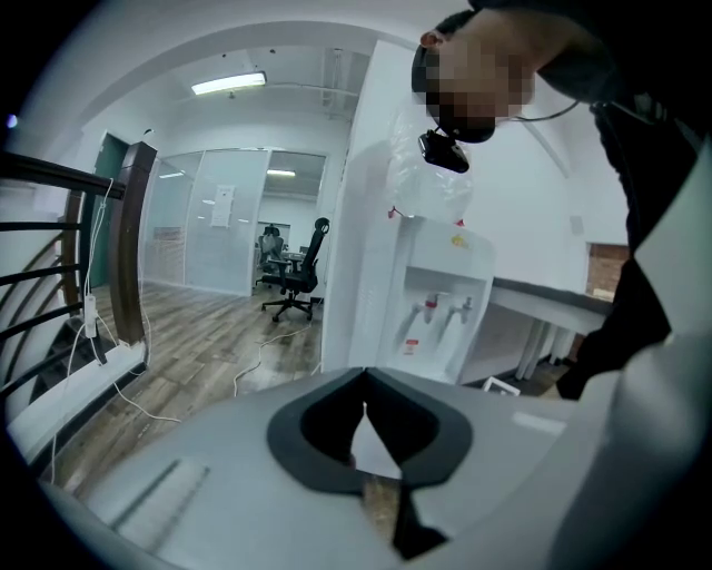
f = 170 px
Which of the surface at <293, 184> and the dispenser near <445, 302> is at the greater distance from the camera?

surface at <293, 184>

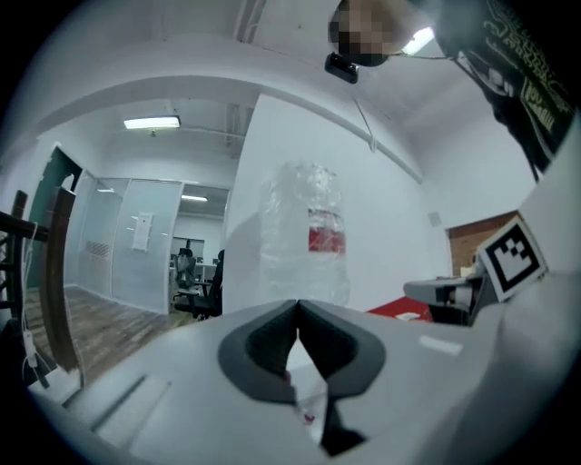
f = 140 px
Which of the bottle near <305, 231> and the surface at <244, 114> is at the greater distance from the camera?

surface at <244, 114>

